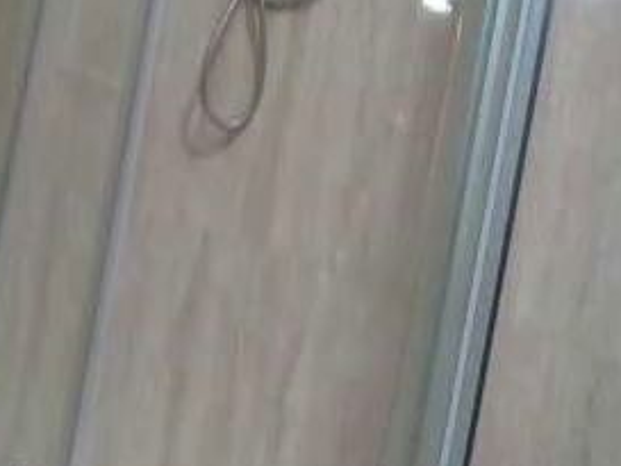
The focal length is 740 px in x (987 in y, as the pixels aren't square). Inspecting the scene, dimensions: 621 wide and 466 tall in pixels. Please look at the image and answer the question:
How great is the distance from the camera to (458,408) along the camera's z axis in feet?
2.866

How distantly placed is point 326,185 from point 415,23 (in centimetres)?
25.5

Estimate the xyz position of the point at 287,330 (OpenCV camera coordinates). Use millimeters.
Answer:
(-44, 122, 1246)

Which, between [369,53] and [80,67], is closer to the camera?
[80,67]

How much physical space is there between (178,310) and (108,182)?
70.8cm

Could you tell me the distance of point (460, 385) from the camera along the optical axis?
0.875m

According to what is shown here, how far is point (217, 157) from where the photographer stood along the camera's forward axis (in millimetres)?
1273

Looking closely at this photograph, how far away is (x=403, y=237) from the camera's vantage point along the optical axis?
4.184 ft

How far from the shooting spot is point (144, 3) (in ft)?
1.875

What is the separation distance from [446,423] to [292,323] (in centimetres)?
41.7

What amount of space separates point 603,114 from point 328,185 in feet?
1.452

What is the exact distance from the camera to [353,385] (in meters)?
1.240

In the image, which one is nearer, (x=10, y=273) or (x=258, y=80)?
(x=10, y=273)

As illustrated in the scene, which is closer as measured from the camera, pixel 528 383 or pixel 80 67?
pixel 80 67

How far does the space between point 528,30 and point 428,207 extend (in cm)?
39.2

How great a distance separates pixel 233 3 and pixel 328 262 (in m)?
0.374

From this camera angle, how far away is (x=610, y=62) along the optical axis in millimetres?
1311

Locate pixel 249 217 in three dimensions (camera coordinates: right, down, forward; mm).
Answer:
(-110, -20, 1264)

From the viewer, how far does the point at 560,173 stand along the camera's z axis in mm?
1297

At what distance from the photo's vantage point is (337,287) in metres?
1.258

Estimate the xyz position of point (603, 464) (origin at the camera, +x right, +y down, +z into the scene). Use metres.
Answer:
(0.442, 0.271, 1.251)
